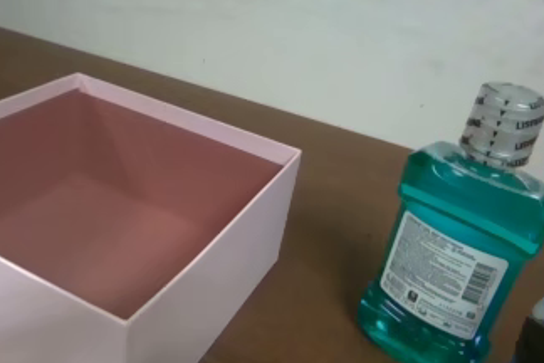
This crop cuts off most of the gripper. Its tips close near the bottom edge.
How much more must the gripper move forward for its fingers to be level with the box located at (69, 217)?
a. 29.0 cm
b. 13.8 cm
a
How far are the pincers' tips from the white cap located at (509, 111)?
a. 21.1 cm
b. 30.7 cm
a
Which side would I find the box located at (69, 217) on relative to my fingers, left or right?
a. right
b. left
b
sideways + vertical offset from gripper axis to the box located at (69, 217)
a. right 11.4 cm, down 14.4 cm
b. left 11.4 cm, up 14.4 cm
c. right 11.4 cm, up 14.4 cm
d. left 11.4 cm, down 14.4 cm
d
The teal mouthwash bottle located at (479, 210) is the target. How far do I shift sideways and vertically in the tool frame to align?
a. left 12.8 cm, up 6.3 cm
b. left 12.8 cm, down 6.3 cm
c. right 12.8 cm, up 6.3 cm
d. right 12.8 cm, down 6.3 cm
d
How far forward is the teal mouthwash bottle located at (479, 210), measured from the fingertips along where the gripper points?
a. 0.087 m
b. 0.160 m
b
